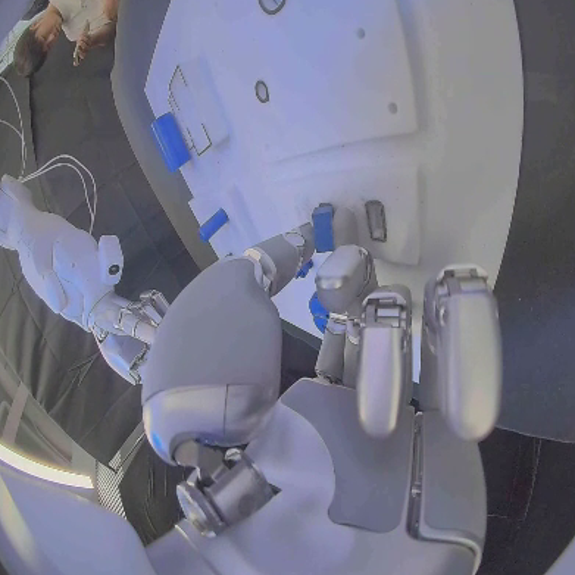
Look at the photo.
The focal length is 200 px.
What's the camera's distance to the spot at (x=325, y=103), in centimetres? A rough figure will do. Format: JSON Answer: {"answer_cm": 9}
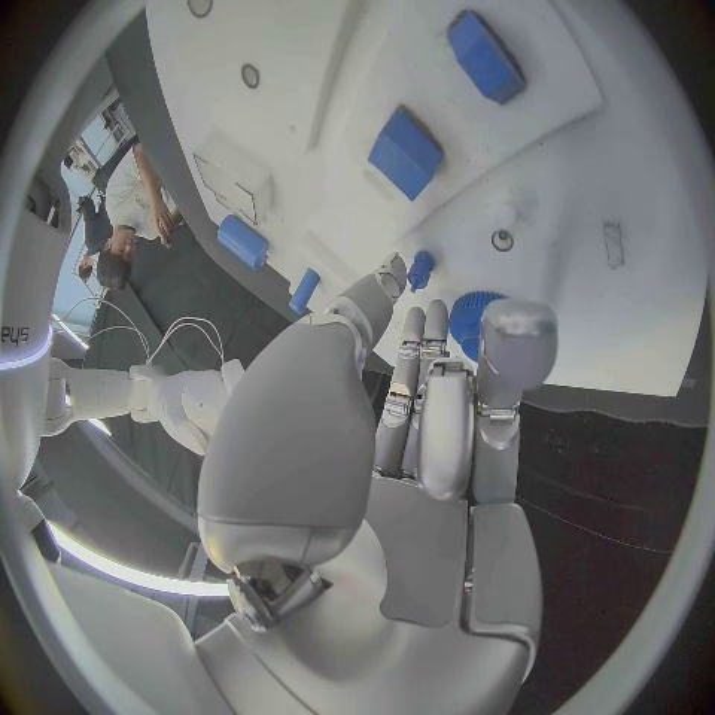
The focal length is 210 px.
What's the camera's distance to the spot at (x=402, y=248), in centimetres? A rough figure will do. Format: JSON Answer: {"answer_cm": 12}
